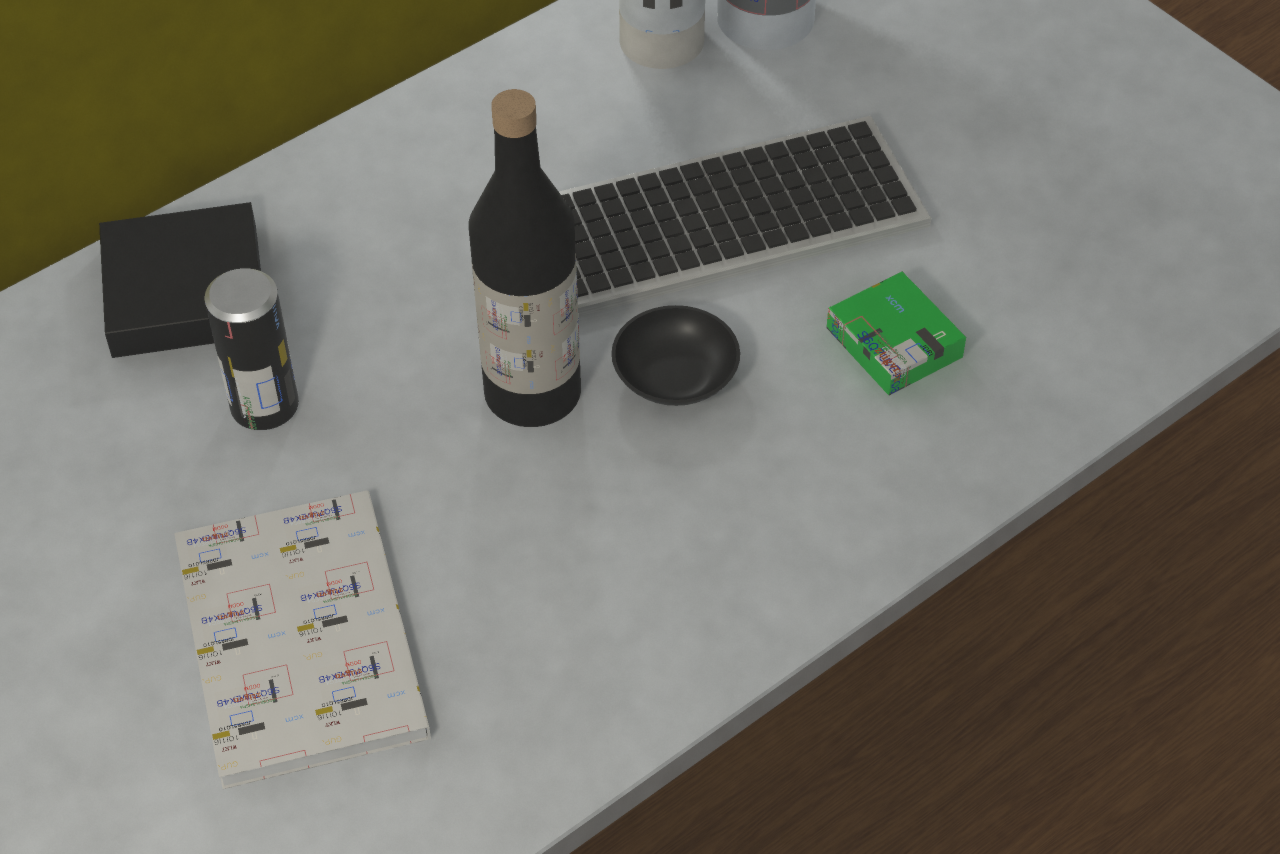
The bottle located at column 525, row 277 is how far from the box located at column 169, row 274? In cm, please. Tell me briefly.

Straight line: 35 centimetres.

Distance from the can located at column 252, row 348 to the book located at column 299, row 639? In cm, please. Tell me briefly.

About 22 centimetres, straight-line.

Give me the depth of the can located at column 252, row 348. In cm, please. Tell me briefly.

163 centimetres or so.

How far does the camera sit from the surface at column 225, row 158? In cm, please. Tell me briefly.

It's about 227 centimetres away.

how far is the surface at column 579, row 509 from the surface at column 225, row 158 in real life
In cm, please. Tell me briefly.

79 centimetres or so.

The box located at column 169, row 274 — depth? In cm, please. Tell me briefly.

That's 177 centimetres.

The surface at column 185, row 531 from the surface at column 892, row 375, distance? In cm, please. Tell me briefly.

roughly 55 centimetres

